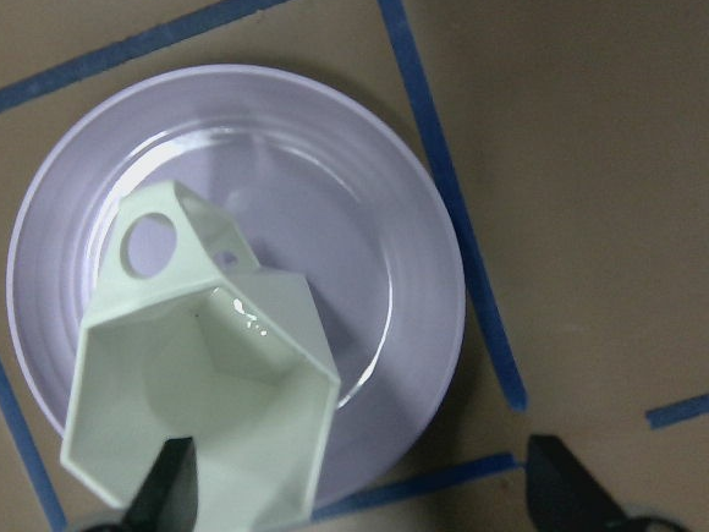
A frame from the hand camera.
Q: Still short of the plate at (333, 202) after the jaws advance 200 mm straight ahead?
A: Nope.
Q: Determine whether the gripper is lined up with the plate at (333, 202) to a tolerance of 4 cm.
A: Nope.
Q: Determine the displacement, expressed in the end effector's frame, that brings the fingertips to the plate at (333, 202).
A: 7 mm to the left, 64 mm up, 103 mm forward.
